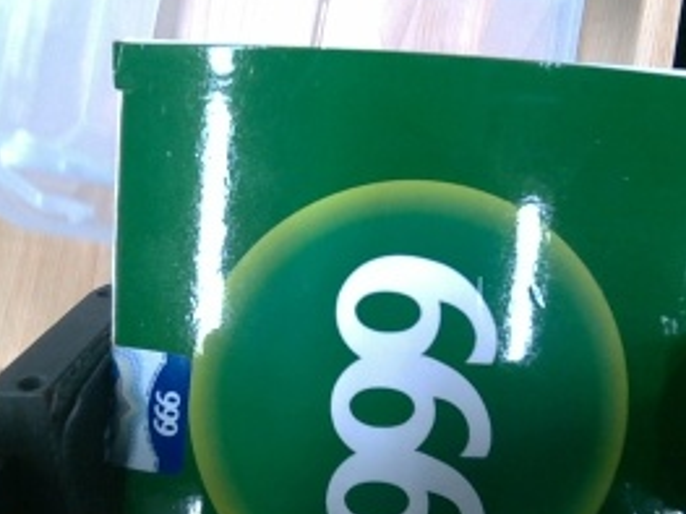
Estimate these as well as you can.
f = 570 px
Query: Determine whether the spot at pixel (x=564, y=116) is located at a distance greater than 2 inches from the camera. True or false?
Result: True.
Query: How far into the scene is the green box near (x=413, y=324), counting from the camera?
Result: 2.8 inches.
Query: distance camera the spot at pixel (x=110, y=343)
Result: 2.9 inches.
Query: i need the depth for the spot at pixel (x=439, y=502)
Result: 2.9 inches.
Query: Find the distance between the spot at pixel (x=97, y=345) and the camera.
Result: 2.9 inches.
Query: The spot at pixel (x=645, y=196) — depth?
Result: 2.8 inches.
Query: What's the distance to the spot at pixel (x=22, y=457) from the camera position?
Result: 2.5 inches.
